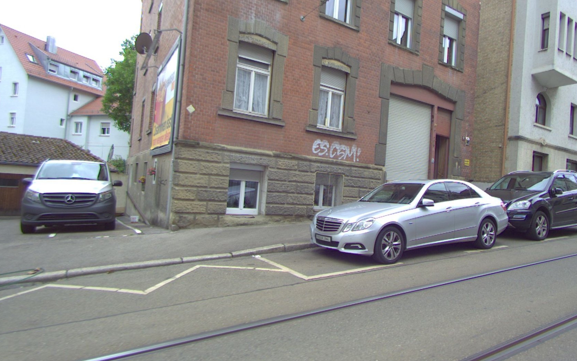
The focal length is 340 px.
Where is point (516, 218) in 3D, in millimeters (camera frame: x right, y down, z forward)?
(5714, 921, 8344)

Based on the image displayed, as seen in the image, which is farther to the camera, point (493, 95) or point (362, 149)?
point (493, 95)

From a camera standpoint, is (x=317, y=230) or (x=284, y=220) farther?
(x=284, y=220)

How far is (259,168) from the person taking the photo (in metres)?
9.44

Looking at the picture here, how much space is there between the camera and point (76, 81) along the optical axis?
36870 mm

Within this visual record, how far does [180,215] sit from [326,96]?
5.50 m

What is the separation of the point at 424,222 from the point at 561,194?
5.49m

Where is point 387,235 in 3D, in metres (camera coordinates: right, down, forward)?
(1.70, 0.91, 5.79)

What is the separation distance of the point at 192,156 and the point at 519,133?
49.9 feet

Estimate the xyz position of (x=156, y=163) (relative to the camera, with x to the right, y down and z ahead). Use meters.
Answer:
(-4.01, -0.50, 10.42)

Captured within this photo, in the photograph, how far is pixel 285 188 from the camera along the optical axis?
9462 millimetres

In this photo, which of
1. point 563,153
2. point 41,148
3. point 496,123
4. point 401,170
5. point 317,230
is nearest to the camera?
point 317,230

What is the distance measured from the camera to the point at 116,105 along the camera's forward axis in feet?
93.0

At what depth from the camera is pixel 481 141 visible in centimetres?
1691

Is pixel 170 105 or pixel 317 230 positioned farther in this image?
pixel 170 105

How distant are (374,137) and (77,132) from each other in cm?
3486

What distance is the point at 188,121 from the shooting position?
817cm

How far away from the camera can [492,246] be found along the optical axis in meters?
7.26

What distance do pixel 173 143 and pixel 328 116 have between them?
4.75m

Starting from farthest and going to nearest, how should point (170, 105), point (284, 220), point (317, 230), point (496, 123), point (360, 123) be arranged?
point (496, 123), point (360, 123), point (284, 220), point (170, 105), point (317, 230)

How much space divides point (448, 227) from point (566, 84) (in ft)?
57.2

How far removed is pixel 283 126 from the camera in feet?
30.8

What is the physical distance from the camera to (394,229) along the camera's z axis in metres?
5.94
